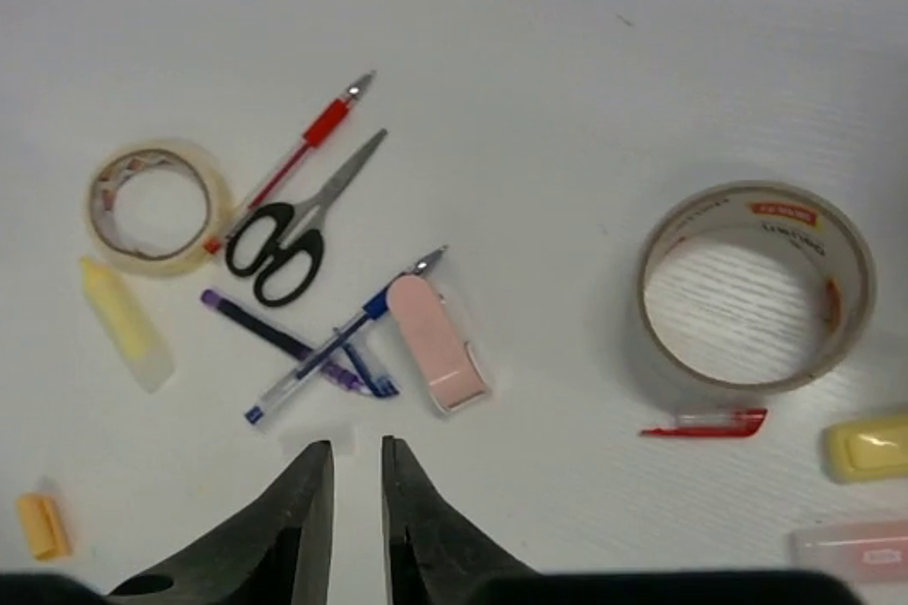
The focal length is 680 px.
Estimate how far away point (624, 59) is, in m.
0.329
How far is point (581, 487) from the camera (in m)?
0.312
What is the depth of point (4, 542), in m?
0.429
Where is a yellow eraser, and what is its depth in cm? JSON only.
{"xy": [874, 448], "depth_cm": 25.9}
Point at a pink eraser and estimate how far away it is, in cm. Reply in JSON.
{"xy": [432, 336], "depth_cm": 30.9}
